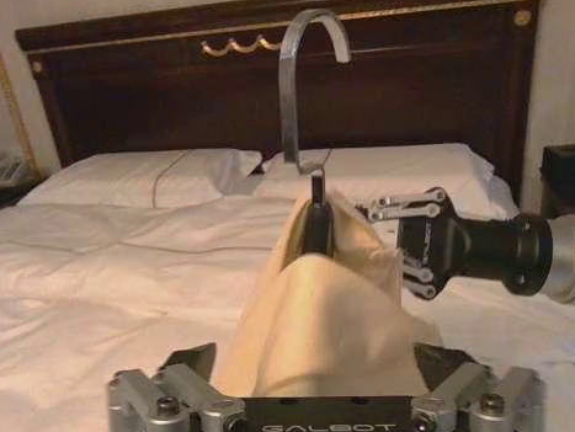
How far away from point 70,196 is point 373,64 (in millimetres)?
1167

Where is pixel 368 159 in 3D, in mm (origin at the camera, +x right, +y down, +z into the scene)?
(265, -184, 1603)

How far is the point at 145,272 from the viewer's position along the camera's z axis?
1.044 meters

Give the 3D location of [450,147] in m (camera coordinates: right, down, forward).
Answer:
(0.541, -0.228, 1.630)

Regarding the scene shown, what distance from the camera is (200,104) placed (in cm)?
194.3

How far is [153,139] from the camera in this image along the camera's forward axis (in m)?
2.064

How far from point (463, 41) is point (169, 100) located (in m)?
1.115

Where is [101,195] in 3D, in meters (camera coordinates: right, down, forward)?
(-0.660, -0.073, 1.727)

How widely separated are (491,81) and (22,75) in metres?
1.938

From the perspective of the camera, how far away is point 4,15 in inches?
82.19

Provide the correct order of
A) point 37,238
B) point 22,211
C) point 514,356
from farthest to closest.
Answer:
point 22,211 > point 37,238 > point 514,356

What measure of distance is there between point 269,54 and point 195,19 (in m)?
0.302

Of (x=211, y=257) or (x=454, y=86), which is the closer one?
(x=211, y=257)

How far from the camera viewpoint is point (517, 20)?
60.17 inches

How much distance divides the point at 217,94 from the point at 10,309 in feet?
3.725

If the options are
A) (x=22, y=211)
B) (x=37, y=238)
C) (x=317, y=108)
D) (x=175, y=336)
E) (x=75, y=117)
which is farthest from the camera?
(x=75, y=117)

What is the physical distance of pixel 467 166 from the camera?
1444 mm

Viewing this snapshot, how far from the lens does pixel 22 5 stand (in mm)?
2047

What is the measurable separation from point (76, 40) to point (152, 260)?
4.244 feet

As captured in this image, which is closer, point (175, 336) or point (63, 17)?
point (175, 336)

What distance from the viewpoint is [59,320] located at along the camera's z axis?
3.204 feet

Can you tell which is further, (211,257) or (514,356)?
(211,257)

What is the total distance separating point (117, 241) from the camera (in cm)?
121.9
